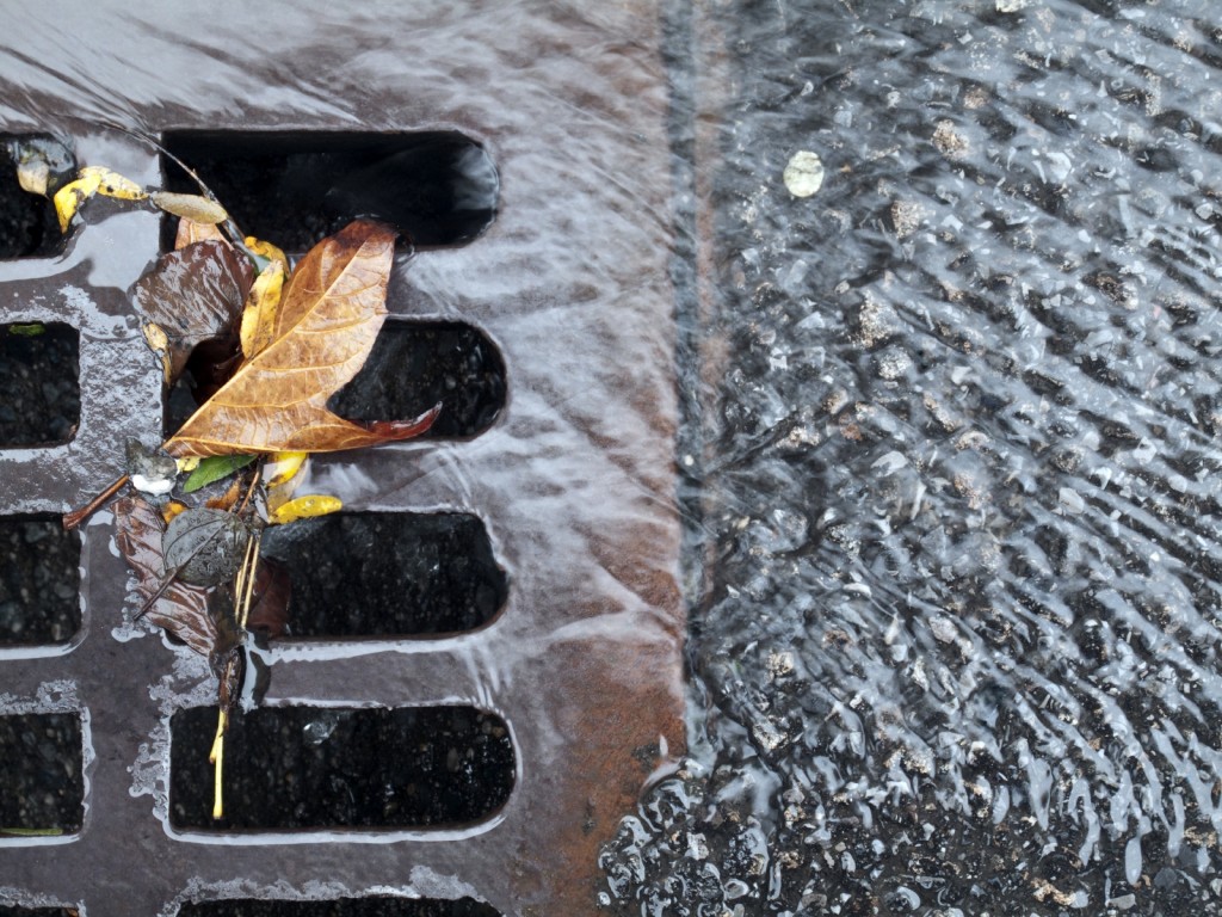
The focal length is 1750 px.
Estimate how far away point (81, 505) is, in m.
0.507
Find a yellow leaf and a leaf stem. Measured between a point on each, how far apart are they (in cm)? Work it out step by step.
Yellow leaf: at (261, 309), depth ~ 51.1 cm
Leaf stem: at (218, 763), depth ~ 52.6 cm
Offset across the image ~ 13.6 cm
Depth offset = 52.6 - 51.1 = 1.5 cm
Total distance = sqrt(offset across the image**2 + depth offset**2) = sqrt(13.6**2 + 1.5**2) = 13.7 cm
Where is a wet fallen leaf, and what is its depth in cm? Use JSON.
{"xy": [307, 359], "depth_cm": 50.5}
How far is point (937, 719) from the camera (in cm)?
51.7
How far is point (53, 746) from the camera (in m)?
0.626
